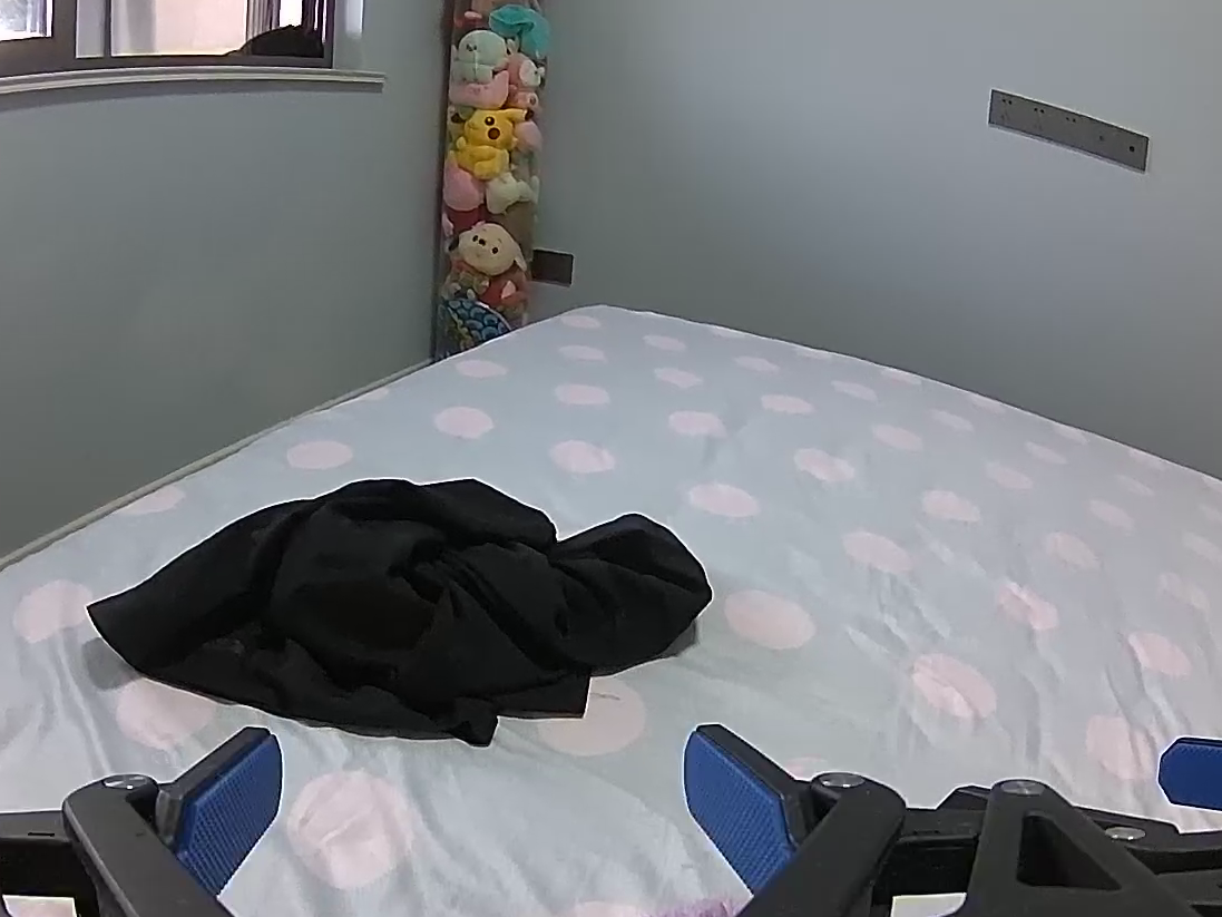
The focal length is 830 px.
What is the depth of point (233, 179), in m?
1.619
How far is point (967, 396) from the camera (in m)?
1.194
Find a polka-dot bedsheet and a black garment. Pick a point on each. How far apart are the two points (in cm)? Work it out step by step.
Polka-dot bedsheet: at (956, 586), depth ≈ 66.4 cm
Black garment: at (392, 606), depth ≈ 48.2 cm
Offset in the image plane ≈ 47.5 cm
Depth offset = 66.4 - 48.2 = 18.2 cm
Total distance = √(offset in the image plane² + depth offset²) = √(47.5² + 18.2²) = 50.9 cm
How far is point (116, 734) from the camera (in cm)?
45.3
